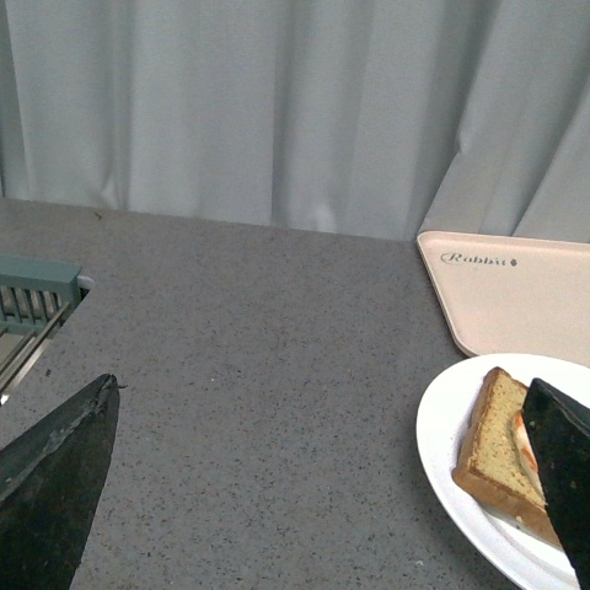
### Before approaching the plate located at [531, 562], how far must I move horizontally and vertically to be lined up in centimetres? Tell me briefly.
14.3 cm to the right and 20.8 cm down.

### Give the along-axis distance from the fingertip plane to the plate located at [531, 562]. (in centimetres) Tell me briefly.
About 9.1 cm along the axis.

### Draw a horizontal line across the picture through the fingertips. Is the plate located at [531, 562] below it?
Yes.

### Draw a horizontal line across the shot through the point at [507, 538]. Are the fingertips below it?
No.

